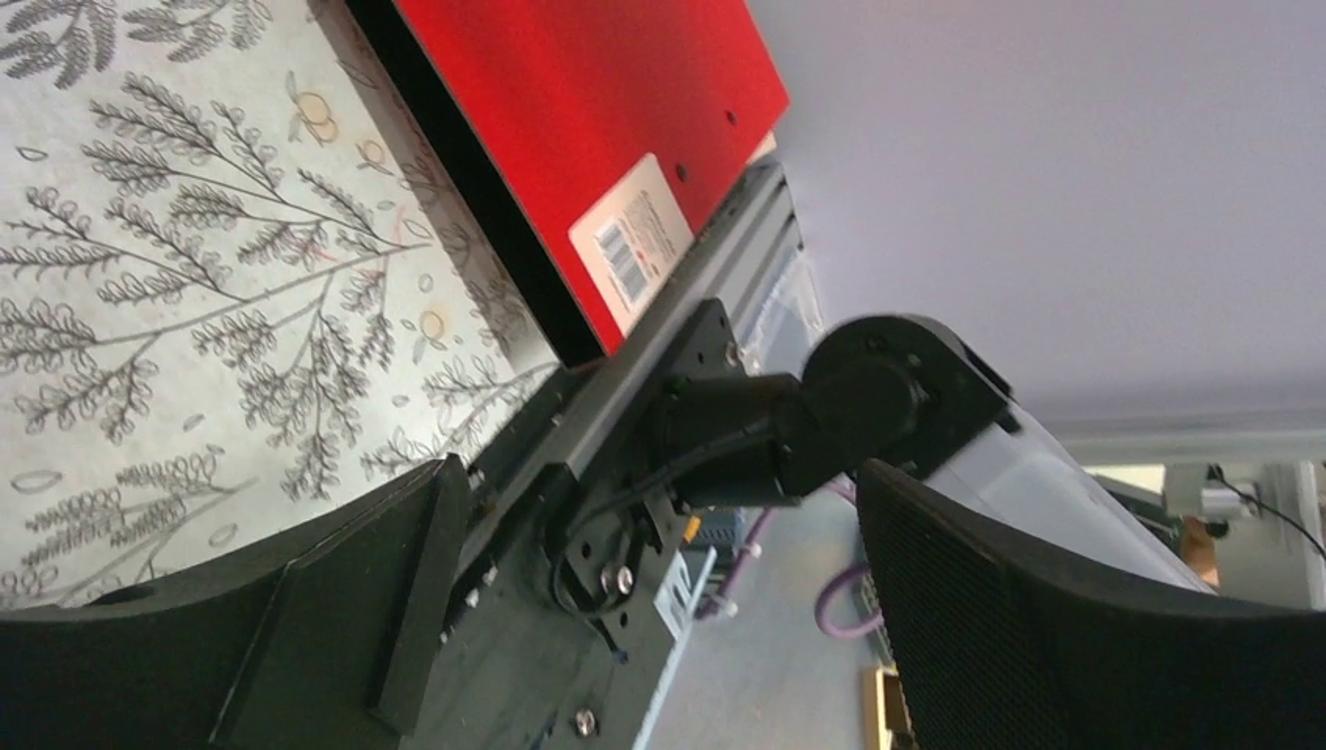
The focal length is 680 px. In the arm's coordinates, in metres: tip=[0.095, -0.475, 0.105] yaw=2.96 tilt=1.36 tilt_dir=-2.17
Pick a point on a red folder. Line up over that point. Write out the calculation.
Red folder: pixel (591, 85)
Spot straight below the gripper: (371, 482)
Error right in the picture ~ 0.048 m
Error up in the picture ~ 0.150 m
Picture right, in the arm's axes = (cos(yaw), sin(yaw)) = (cos(2.96), sin(2.96)) = (-0.984, 0.181)
Picture up, in the arm's axes = (-sin(yaw), cos(yaw)) = (-0.181, -0.984)
Move = error right * picture right + error up * picture up = 0.048 * (-0.984, 0.181) + 0.150 * (-0.181, -0.984) = (-0.074, -0.139) m
New position = tip + move = (0.095, -0.475) + (-0.074, -0.139) = (0.021, -0.614) m
Distance to move = sqrt((-0.074)**2 + (-0.139)**2) = 0.157 m
Already lined up (within 0.02 m)? 0.157 >= 0.02, so no
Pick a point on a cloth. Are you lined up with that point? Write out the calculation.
Cloth: pixel (269, 335)
Spot straight below the gripper: (371, 482)
Error right in the picture ~ -0.036 m
Error up in the picture ~ 0.035 m
Picture right, in the arm's axes = (cos(yaw), sin(yaw)) = (cos(2.96), sin(2.96)) = (-0.984, 0.181)
Picture up, in the arm's axes = (-sin(yaw), cos(yaw)) = (-0.181, -0.984)
Move = error right * picture right + error up * picture up = -0.036 * (-0.984, 0.181) + 0.035 * (-0.181, -0.984) = (0.029, -0.041) m
New position = tip + move = (0.095, -0.475) + (0.029, -0.041) = (0.124, -0.516) m
Distance to move = sqrt(0.029**2 + (-0.041)**2) = 0.050 m
Lined up (within 0.02 m)? 0.050 >= 0.02, so no
